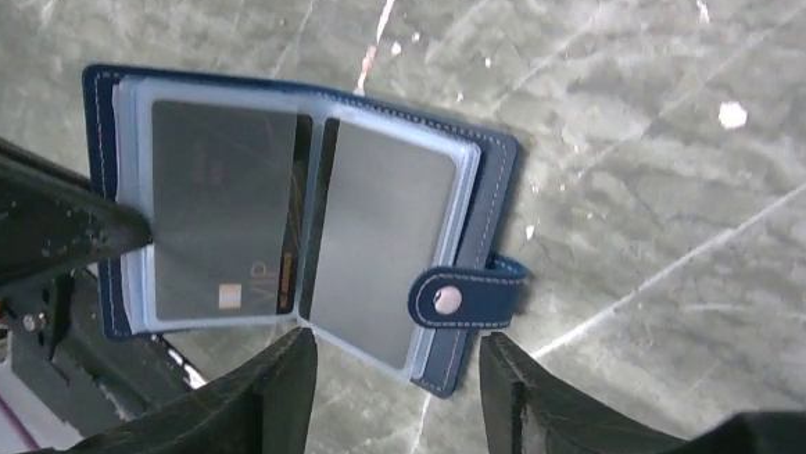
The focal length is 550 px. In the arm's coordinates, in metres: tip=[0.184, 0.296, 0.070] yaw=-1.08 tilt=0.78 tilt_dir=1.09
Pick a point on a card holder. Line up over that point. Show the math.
Card holder: at (354, 215)
Spot straight below the gripper: (464, 301)
Offset right in the picture ≈ -0.055 m
Offset up in the picture ≈ 0.022 m
Picture right, in the arm's axes = (cos(yaw), sin(yaw)) = (cos(-1.08), sin(-1.08)) = (0.471, -0.882)
Picture up, in the arm's axes = (-sin(yaw), cos(yaw)) = (0.882, 0.471)
Move = offset right × picture right + offset up × picture up = -0.055 × (0.471, -0.882) + 0.022 × (0.882, 0.471) = (-0.007, 0.059) m
Goal = tip + move = (0.184, 0.296) + (-0.007, 0.059) = (0.177, 0.355) m
Distance to move = √((-0.007)² + 0.059²) = 0.059 m
Lined up already (within 0.02 m)? 0.059 ≥ 0.02, so no
